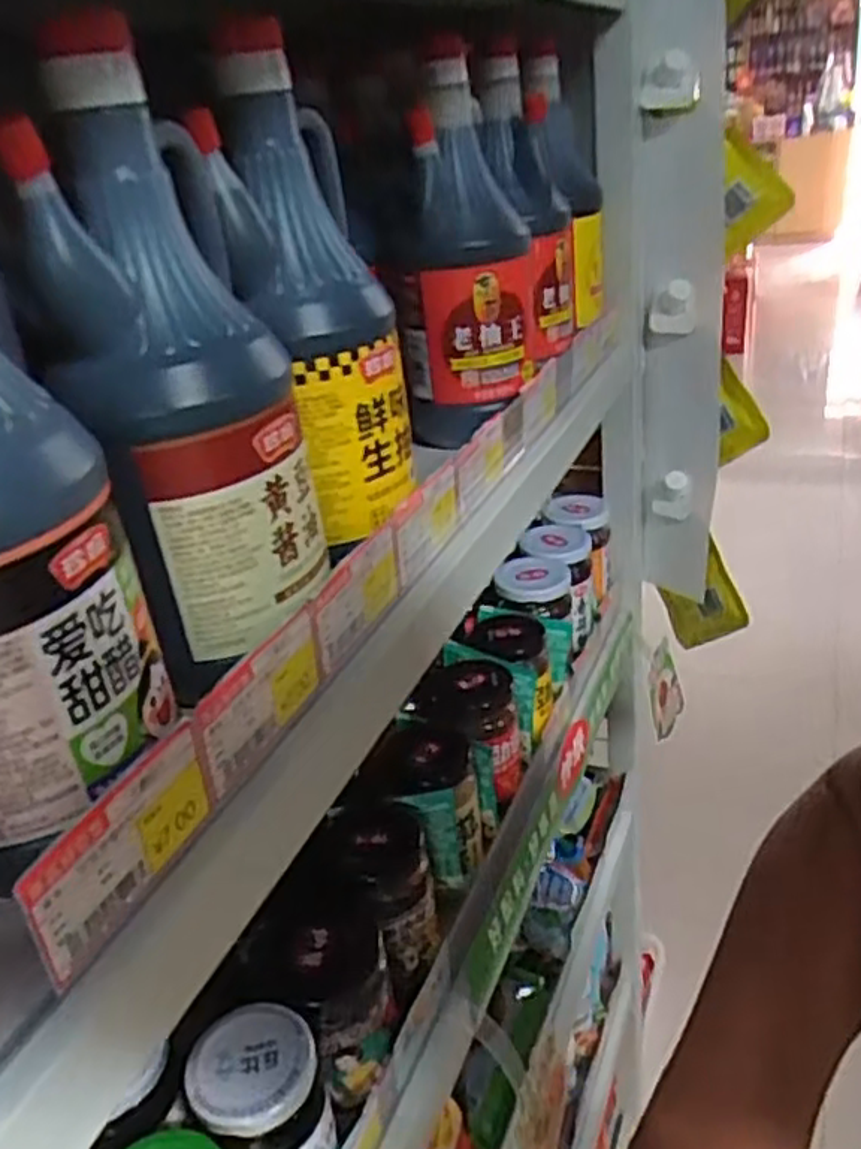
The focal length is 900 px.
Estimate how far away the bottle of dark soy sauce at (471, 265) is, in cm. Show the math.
Opposite edges: (461, 36), (453, 447)
True size ~ 24.4 cm
Apparent size = sqrt((461 - 453)**2 + (447 - 36)**2) = 411 px
Distance from the camera = focal length * true size / apparent size = 900 * 24.4 / 411 = 53.4 cm
